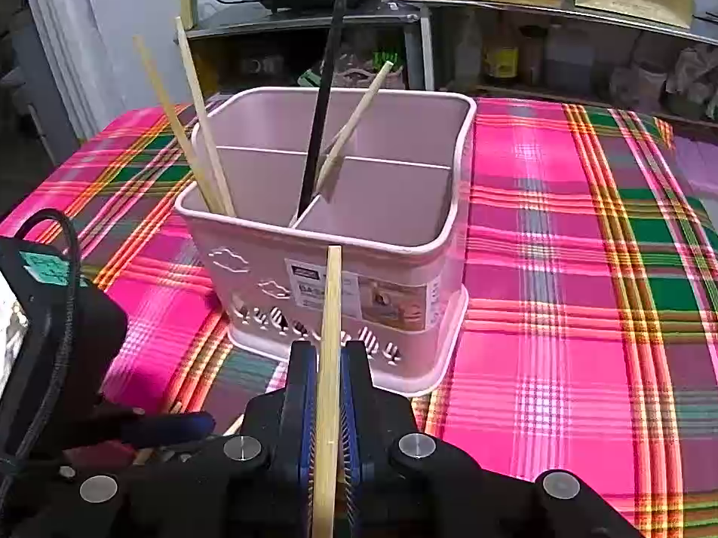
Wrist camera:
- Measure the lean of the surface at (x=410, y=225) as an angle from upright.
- 4°
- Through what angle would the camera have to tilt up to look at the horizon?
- 43°
